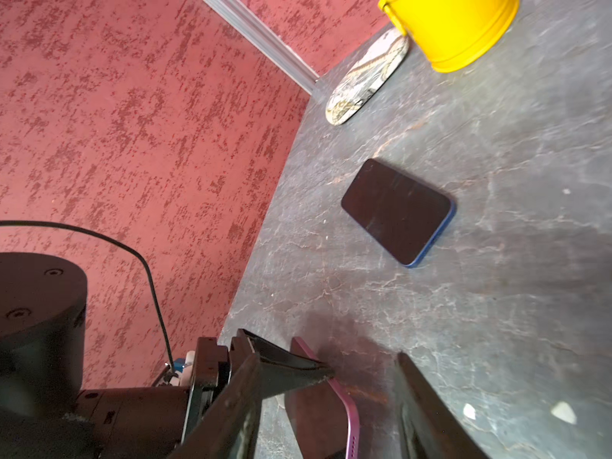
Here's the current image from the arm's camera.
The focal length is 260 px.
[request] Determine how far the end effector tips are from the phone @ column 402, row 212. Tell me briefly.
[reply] The phone @ column 402, row 212 lies roughly 8 inches from the fingertips.
